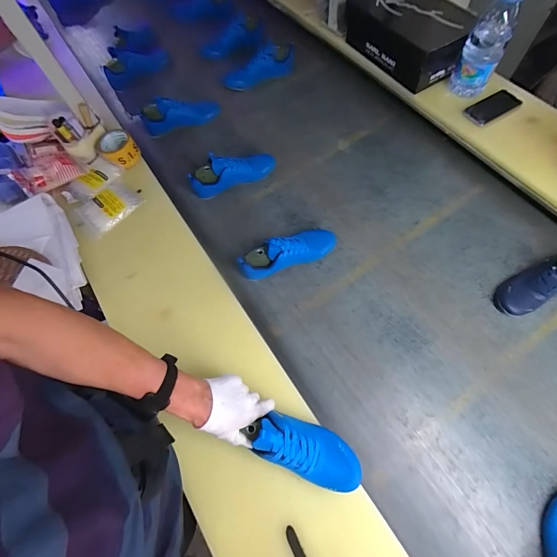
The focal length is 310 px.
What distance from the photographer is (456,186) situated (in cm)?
89.5

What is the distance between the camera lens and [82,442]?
304mm

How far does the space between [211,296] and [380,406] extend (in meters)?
0.428

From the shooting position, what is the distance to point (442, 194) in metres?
0.881

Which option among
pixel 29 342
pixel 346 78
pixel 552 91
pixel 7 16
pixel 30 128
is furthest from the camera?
pixel 552 91

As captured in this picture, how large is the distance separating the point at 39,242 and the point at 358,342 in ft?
2.523

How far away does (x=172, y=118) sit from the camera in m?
0.949

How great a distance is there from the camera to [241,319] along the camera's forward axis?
68.1cm

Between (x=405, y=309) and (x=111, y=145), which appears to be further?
(x=111, y=145)

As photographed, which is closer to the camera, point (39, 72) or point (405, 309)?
point (405, 309)

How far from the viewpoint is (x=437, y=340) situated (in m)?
0.704

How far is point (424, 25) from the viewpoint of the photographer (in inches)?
46.81

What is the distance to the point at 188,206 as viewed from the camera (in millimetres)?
865

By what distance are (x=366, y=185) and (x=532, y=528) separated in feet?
2.666

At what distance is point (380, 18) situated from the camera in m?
1.151

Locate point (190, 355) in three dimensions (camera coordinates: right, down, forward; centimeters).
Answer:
(-18.7, 16.4, 66.8)

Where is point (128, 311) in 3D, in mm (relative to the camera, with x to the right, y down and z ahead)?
(-338, 74, 706)

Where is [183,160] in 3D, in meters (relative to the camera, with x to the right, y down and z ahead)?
(-0.312, -0.386, 1.031)

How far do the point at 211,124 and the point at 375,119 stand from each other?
0.534 metres

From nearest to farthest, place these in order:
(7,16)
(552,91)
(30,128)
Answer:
(7,16) < (30,128) < (552,91)

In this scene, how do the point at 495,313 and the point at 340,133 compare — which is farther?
the point at 340,133

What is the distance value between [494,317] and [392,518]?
47.6 cm

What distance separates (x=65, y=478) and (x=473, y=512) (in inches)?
26.24
